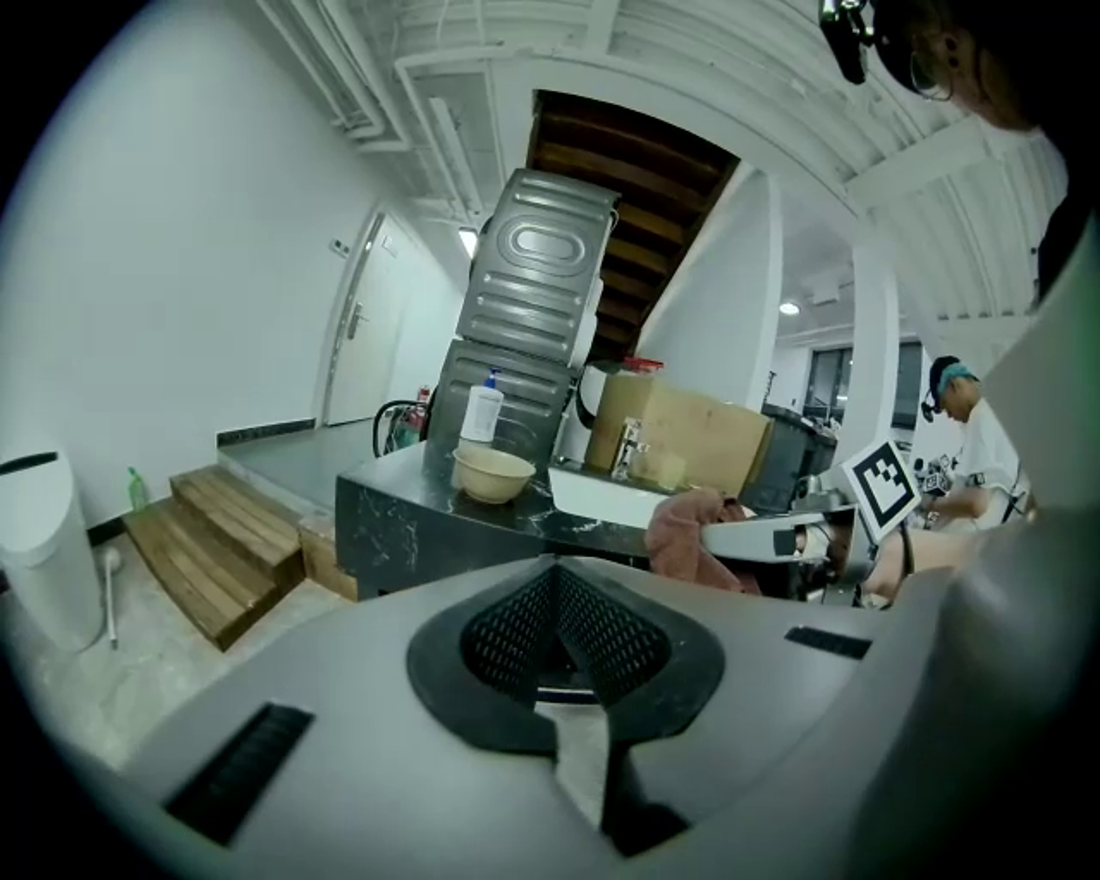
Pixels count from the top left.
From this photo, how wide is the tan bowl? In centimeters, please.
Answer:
10.1 cm
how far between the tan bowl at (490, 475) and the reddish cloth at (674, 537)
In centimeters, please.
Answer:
21.5 cm
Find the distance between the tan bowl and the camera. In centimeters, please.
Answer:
31.3 cm
